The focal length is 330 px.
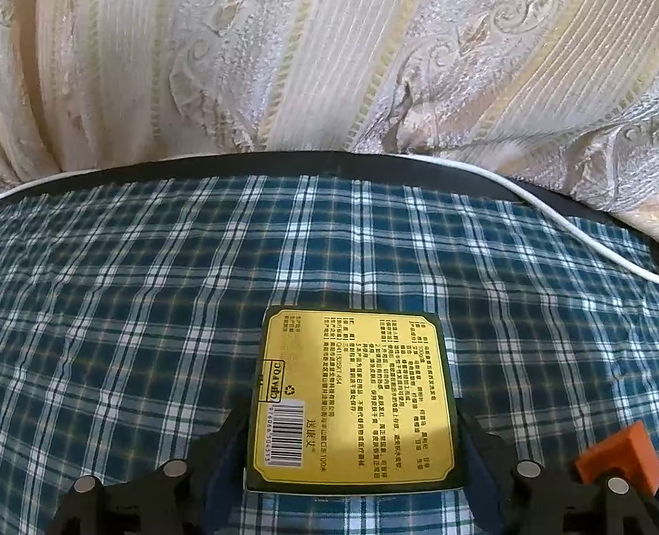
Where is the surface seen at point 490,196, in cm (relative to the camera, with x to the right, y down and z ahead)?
(12.9, -6.2, 24.6)

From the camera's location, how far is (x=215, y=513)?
6.3 centimetres

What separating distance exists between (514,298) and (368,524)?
14.4 cm

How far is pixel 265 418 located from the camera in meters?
0.089

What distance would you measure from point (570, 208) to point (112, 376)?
14.15 inches

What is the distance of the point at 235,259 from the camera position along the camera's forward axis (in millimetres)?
182

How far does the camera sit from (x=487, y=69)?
189 mm

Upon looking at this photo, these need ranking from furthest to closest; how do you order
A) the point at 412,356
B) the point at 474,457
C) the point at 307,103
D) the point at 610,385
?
the point at 307,103 > the point at 610,385 > the point at 412,356 > the point at 474,457

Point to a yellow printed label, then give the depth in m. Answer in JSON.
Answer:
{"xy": [355, 402], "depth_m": 0.094}

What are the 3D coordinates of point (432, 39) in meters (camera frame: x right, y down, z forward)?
(0.065, -0.158, 0.180)

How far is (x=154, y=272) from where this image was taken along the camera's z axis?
17.4 centimetres

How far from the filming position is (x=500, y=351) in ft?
0.481

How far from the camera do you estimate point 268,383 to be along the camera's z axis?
0.097 metres

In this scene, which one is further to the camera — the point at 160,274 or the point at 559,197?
the point at 559,197

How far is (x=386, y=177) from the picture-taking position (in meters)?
0.250

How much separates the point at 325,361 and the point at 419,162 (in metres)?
0.217

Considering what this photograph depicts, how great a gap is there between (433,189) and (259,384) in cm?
20.4

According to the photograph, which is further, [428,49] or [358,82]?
[358,82]
